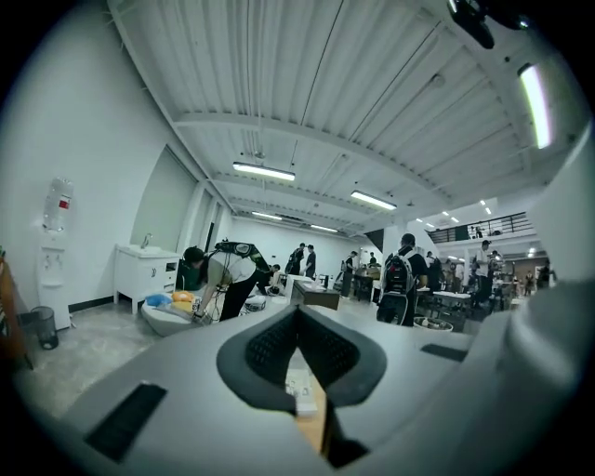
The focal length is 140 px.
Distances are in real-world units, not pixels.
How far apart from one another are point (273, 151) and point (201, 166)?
5.738 feet

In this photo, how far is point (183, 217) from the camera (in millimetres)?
2919

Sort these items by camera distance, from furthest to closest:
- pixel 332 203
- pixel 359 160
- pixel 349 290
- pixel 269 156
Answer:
pixel 349 290 → pixel 332 203 → pixel 269 156 → pixel 359 160

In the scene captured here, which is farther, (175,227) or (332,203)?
(332,203)

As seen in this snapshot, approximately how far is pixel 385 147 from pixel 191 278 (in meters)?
4.175

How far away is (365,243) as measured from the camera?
5283 millimetres

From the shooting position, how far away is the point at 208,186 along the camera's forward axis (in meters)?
3.434

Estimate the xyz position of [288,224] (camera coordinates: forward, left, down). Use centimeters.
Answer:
(521.0, 29.9, -46.7)

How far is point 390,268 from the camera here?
1.370 meters

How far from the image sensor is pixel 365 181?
8.752ft

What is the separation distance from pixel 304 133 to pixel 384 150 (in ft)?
4.059

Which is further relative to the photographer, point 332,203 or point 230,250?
point 332,203

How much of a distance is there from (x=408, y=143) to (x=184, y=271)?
4.330m

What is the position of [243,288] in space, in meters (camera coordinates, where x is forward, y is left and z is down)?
(1.436, 0.586, 0.567)

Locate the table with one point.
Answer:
[317,416]

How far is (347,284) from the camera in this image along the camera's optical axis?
462.2cm

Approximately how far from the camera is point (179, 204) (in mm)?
2666

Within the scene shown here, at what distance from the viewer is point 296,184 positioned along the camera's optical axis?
3.339 metres
